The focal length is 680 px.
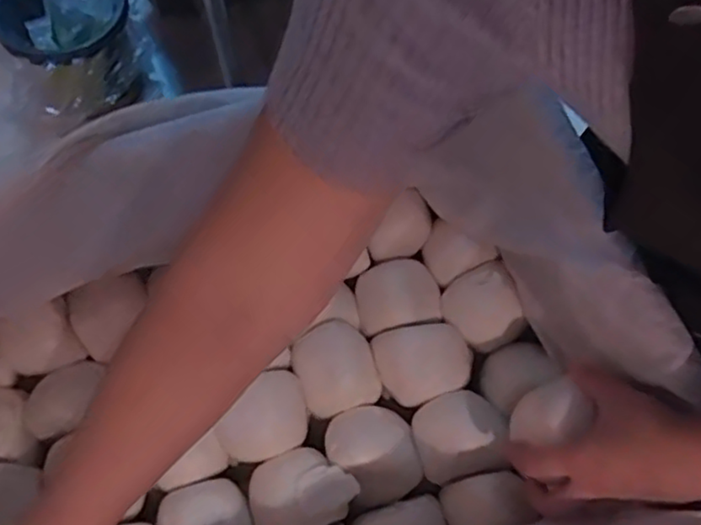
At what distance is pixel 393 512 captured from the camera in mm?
615

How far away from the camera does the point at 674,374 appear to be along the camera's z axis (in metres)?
0.475

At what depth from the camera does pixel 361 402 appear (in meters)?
0.642

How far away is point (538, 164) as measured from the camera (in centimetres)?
59.2

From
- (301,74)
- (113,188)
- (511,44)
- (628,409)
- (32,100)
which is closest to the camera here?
(511,44)

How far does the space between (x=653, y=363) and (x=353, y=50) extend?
0.341 meters

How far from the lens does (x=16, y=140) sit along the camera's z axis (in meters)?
1.409

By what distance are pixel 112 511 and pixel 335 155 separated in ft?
0.857

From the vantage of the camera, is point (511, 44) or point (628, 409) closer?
point (511, 44)

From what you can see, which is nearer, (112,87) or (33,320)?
(33,320)

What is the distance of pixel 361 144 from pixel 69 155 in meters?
0.287

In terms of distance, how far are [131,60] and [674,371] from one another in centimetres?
135.4

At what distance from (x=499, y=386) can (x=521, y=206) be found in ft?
0.567

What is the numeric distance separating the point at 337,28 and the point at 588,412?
0.363 meters

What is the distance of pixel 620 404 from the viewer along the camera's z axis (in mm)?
494

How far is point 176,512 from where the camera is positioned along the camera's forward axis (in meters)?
0.578

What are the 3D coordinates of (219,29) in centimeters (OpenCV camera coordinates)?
(-24.2, -43.2, 124.9)

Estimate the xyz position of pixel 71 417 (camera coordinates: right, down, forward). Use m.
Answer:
(-0.260, 0.145, 0.628)

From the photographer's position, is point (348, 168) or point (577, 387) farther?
point (577, 387)

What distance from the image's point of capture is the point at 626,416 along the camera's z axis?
0.479 metres

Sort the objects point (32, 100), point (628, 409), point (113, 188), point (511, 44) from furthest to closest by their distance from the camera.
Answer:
point (32, 100), point (113, 188), point (628, 409), point (511, 44)

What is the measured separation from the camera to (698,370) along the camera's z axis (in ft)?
1.533

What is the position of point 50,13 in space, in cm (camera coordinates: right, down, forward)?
(-64.4, -53.7, 144.9)
